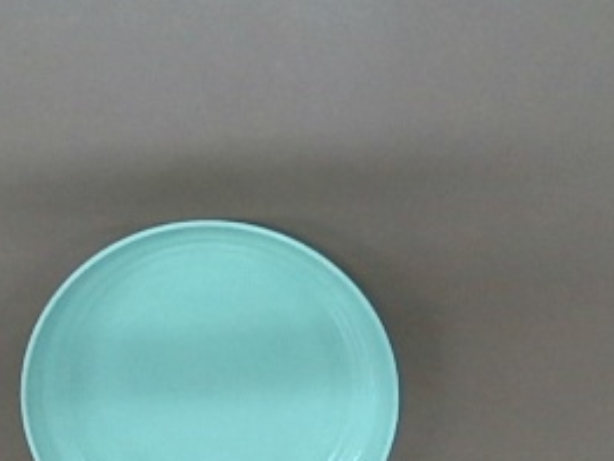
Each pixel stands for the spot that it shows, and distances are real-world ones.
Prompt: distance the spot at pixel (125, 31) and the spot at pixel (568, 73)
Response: roughly 0.224 m

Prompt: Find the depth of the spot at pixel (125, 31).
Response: roughly 0.449 m

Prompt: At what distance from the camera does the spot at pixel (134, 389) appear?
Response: roughly 0.484 m

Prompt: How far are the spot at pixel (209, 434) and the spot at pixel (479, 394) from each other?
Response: roughly 0.150 m

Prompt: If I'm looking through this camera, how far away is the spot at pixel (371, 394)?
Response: roughly 0.486 m

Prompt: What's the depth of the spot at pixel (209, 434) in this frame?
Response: roughly 0.493 m

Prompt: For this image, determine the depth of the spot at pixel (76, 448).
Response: roughly 0.481 m

